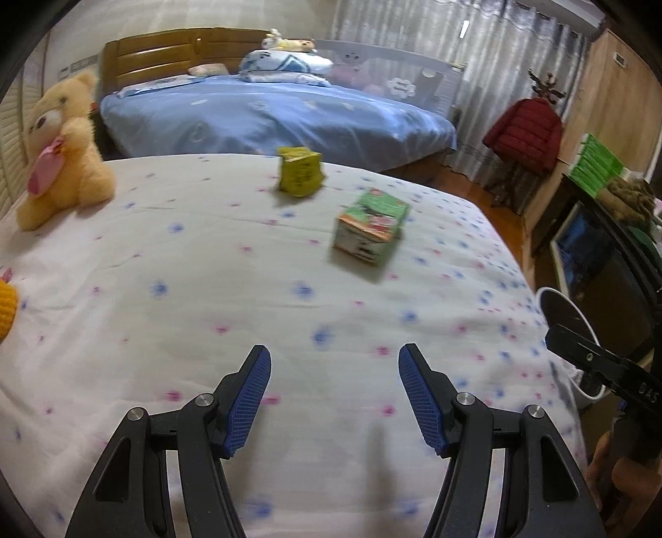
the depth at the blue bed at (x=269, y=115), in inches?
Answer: ~20.6 in
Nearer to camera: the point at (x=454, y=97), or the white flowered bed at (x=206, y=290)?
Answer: the white flowered bed at (x=206, y=290)
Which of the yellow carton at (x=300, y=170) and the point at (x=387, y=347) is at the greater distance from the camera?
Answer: the yellow carton at (x=300, y=170)
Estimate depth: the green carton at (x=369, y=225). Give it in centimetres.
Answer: ~24.9 cm
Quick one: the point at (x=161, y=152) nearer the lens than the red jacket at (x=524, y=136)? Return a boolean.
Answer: true
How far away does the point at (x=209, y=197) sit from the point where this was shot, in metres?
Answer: ~0.295 m
